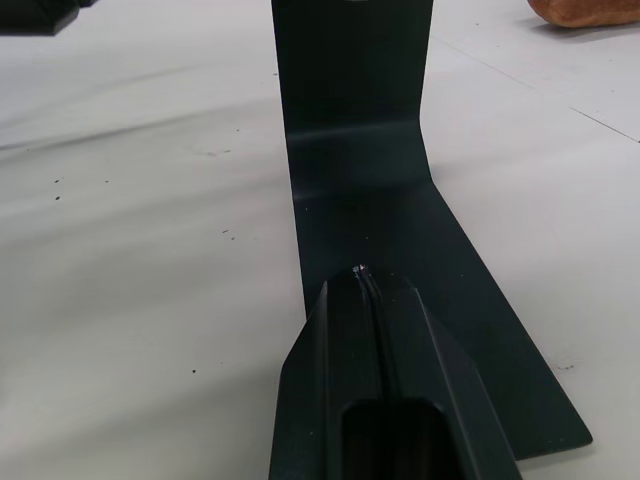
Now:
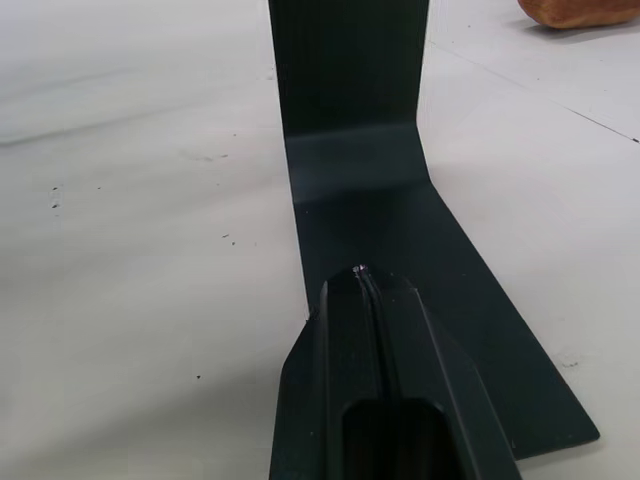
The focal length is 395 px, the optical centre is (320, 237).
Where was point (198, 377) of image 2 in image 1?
[193, 372]
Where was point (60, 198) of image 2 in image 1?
[64, 191]
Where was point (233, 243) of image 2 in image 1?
[232, 239]
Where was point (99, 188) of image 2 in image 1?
[102, 182]
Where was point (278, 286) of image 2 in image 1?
[276, 283]
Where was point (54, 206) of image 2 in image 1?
[57, 199]
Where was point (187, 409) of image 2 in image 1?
[183, 403]
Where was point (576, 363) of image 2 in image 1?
[572, 366]
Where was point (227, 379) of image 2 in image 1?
[223, 374]
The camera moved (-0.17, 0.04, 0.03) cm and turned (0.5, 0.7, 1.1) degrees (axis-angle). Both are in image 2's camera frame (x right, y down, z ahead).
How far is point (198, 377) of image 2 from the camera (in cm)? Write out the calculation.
Match in image 1: (193, 372)
Lens distortion: small
Corrected for the turn = (193, 372) rotated by (-0.5, -0.7, -1.1) degrees = (190, 379)
Disparity in x = 190 - 198 = -8 px, too small to triangulate
Depth by eye ≈ 9.4 cm
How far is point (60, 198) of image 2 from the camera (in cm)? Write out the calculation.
Match in image 1: (64, 191)
Lens distortion: small
Corrected for the turn = (64, 191) rotated by (-0.5, -0.7, -1.1) degrees = (57, 199)
Disparity in x = 57 - 60 = -3 px, too small to triangulate
Depth by eye ≈ 15.3 cm
